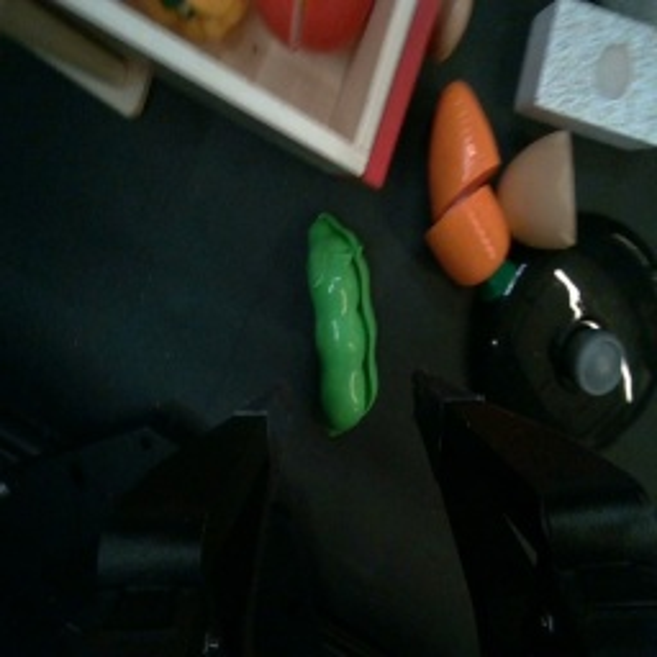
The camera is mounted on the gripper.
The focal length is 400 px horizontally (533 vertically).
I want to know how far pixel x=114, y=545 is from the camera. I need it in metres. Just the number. 0.071
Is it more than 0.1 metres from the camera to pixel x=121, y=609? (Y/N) N
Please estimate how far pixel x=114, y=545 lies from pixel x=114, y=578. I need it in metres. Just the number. 0.004
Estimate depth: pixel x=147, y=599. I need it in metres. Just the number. 0.069
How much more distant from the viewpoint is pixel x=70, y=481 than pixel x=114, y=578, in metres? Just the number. 0.126
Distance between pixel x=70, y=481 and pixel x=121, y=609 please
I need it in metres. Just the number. 0.157
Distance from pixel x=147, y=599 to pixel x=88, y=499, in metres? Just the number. 0.159
